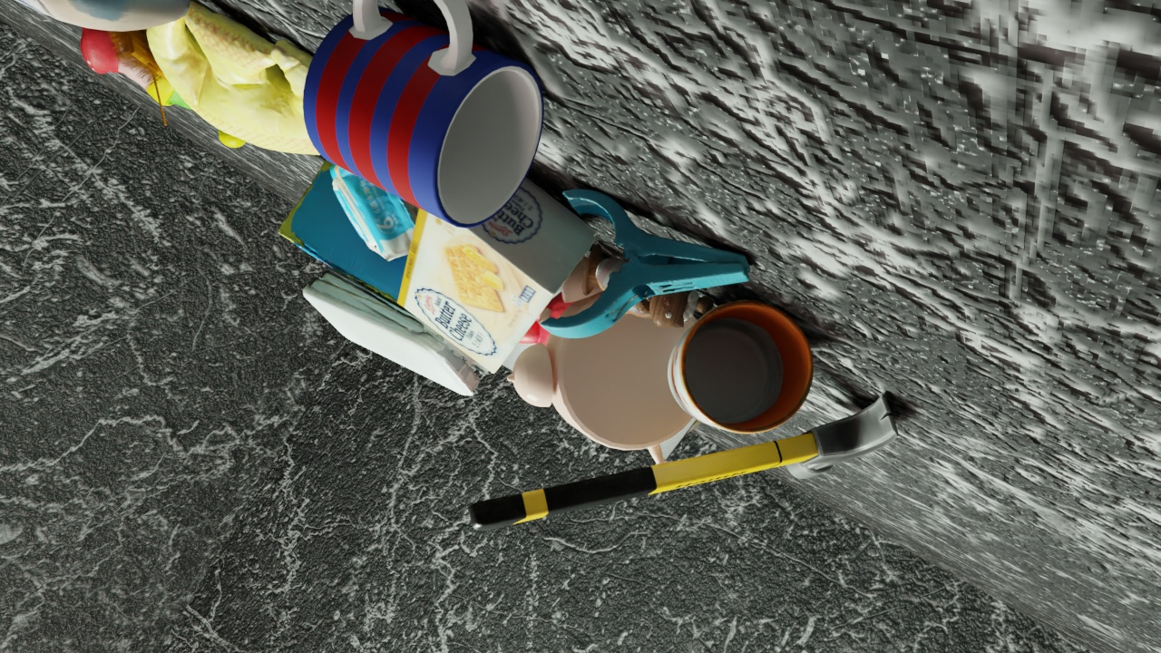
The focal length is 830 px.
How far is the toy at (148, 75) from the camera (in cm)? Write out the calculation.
Opposite edges: (80, 40), (244, 142)
Actual size ≈ 16.7 cm
Size in the image = sqrt((244 - 80)^2 + (142 - 40)^2) = 193 px
Distance from the camera = focal length * actual size / size in the image = 830 * 16.7 / 193 = 71.8 cm
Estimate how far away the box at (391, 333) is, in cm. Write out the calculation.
Opposite edges: (306, 286), (478, 384)
Actual size ≈ 19.0 cm
Size in the image = sqrt((478 - 306)^2 + (384 - 286)^2) = 198 px
Distance from the camera = focal length * actual size / size in the image = 830 * 19.0 / 198 = 79.6 cm
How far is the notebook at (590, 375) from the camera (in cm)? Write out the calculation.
Opposite edges: (509, 381), (670, 382)
Actual size ≈ 15.3 cm
Size in the image = sqrt((670 - 509)^2 + (382 - 381)^2) = 161 px
Distance from the camera = focal length * actual size / size in the image = 830 * 15.3 / 161 = 78.9 cm
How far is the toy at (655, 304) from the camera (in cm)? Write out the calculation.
Opposite edges: (581, 268), (702, 304)
Actual size ≈ 9.0 cm
Size in the image = sqrt((702 - 581)^2 + (304 - 268)^2) = 126 px
Distance from the camera = focal length * actual size / size in the image = 830 * 9.0 / 126 = 59.3 cm
